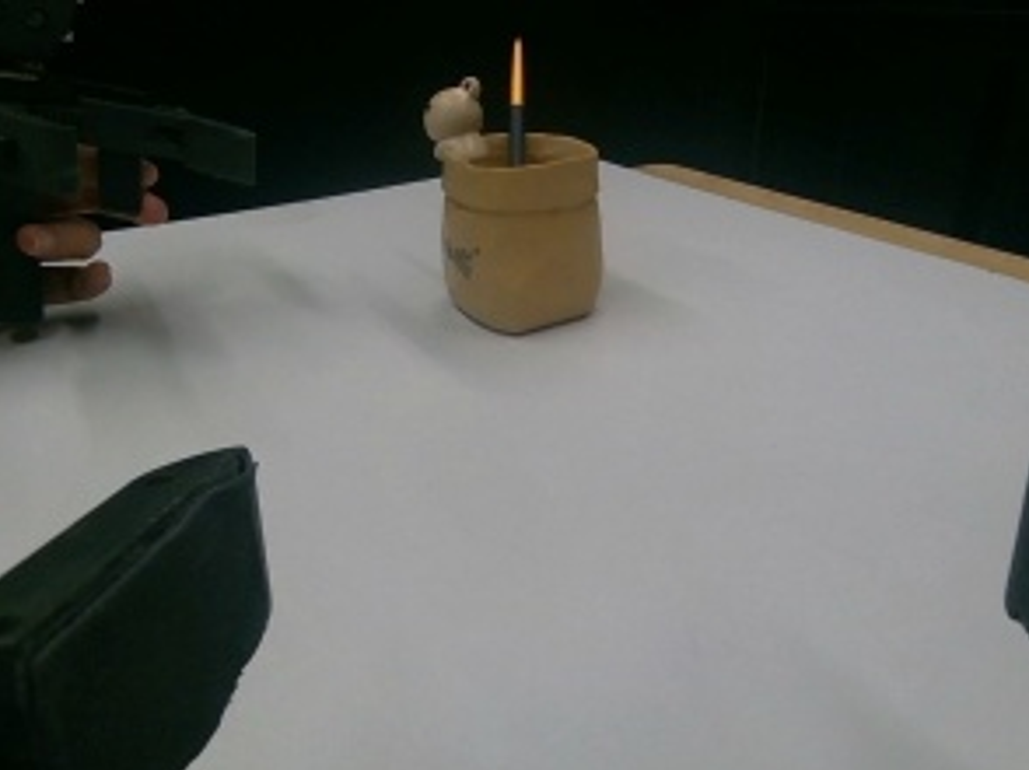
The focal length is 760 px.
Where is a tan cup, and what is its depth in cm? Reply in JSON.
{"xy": [523, 229], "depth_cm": 33.2}
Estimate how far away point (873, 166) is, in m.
1.457
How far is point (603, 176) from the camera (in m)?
0.625
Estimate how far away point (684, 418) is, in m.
0.289
